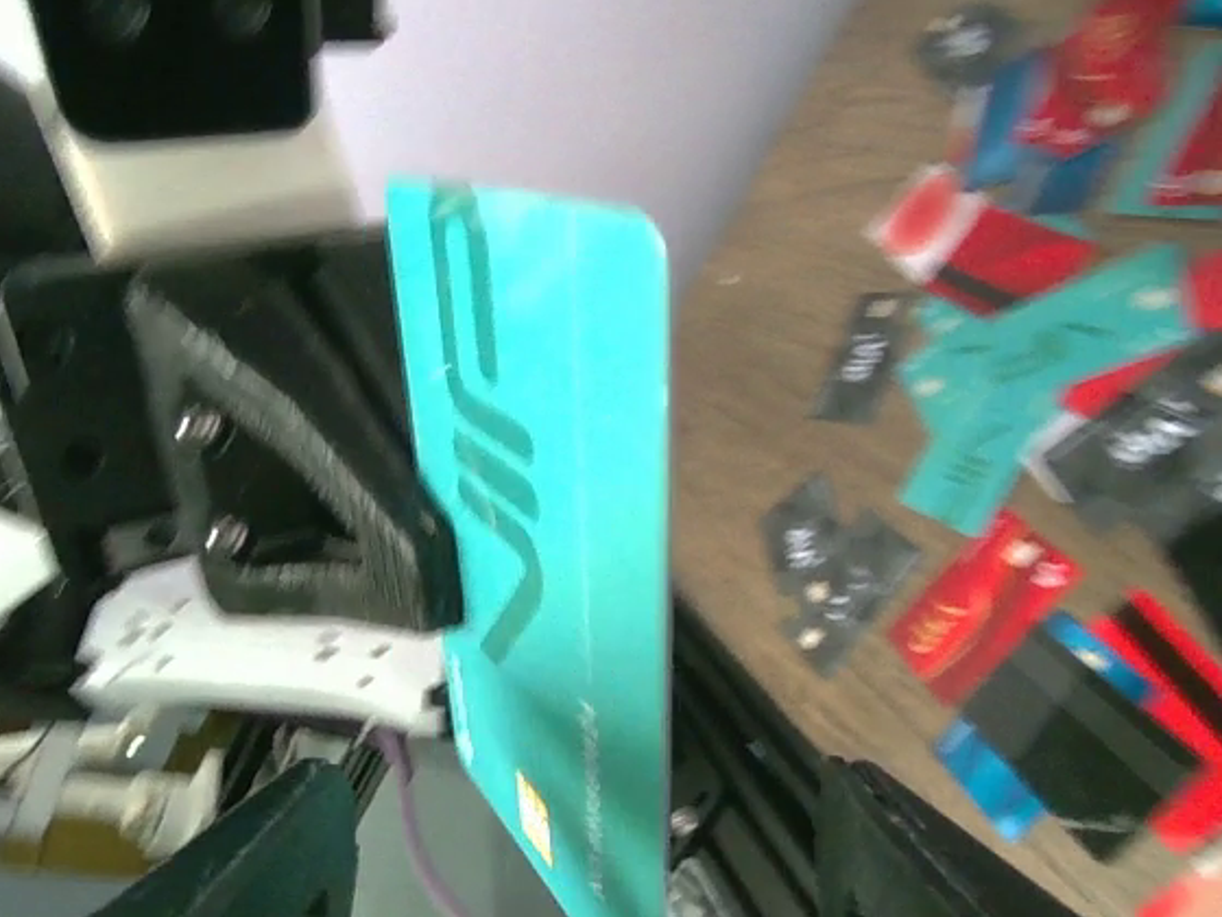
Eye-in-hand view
Give me the range from the camera to the blue card near <1004, 798>. (in cm) Roughly is fine. Spell it out.
thirty-five centimetres
Tell me how long the black card near <860, 372> is, end to end. (in cm) Roughly is fine. Spell it out.
eight centimetres
Tell me: the black card near <860, 372> or the teal credit card near <529, 293>, which is nearer the camera?
the teal credit card
